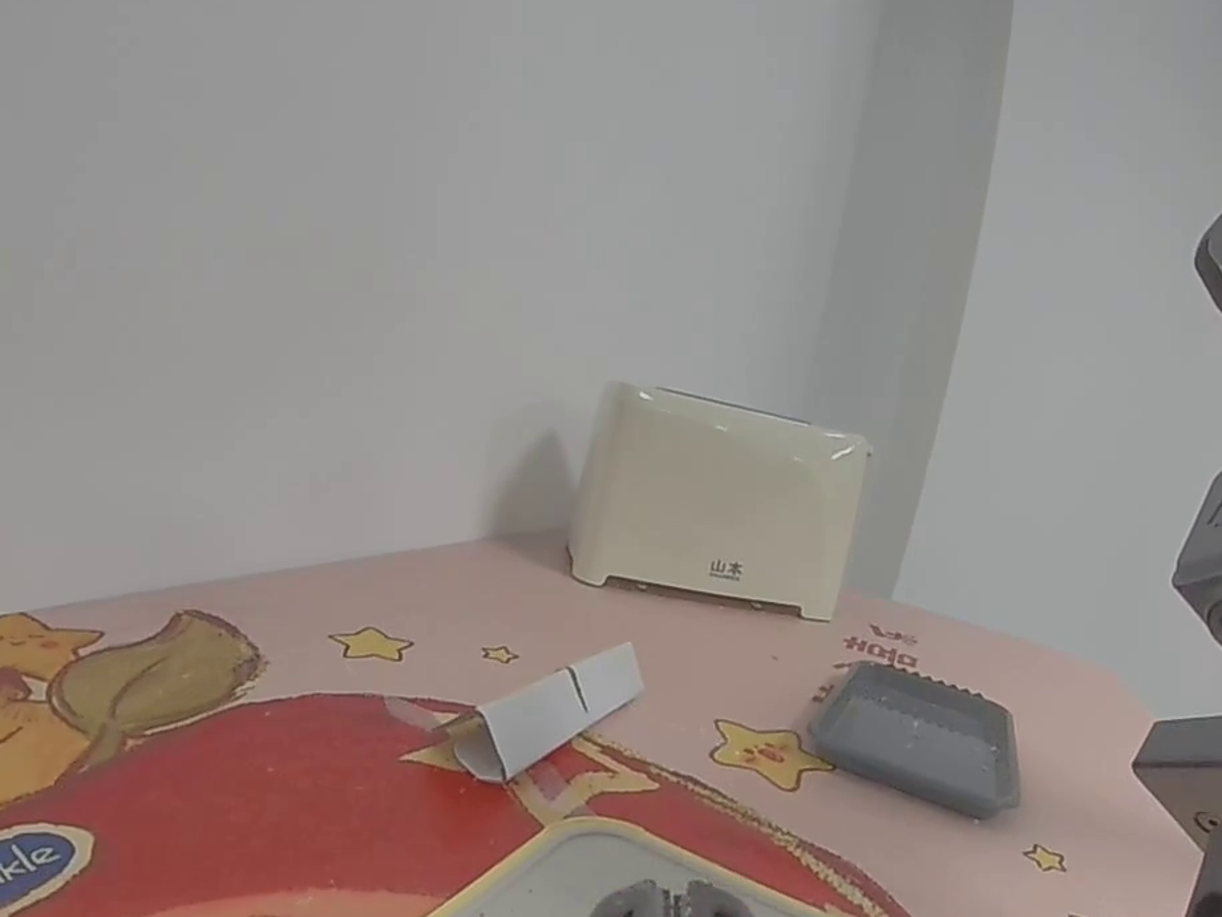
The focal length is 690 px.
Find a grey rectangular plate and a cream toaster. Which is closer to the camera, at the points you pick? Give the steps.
Grey rectangular plate: at (915, 734), depth ≈ 36.7 cm
Cream toaster: at (717, 497), depth ≈ 53.6 cm
Comparison: 36.7 < 53.6
Closer: grey rectangular plate
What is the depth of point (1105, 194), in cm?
110.9
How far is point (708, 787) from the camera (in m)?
0.276
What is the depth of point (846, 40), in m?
1.137
